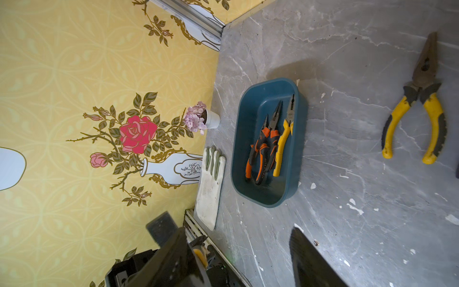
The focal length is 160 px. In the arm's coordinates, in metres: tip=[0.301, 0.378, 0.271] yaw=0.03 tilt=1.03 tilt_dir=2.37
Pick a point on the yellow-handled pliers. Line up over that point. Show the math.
Yellow-handled pliers: pixel (421, 89)
Going straight down, the gripper lands at: (359, 201)
Gap right in the picture ~ 0.089 m
Gap up in the picture ~ 0.143 m
Picture right, in the arm's axes = (cos(yaw), sin(yaw)) = (cos(0.03), sin(0.03)) = (1.000, 0.030)
Picture up, in the arm's axes = (-sin(yaw), cos(yaw)) = (-0.030, 1.000)
Move = gap right * picture right + gap up * picture up = 0.089 * (1.000, 0.030) + 0.143 * (-0.030, 1.000) = (0.085, 0.146) m
Goal = tip + move = (0.301, 0.378) + (0.085, 0.146) = (0.386, 0.524) m
Distance to move = sqrt(0.085**2 + 0.146**2) = 0.169 m
Lined up before moving (within 0.02 m)? 0.169 >= 0.02, so no
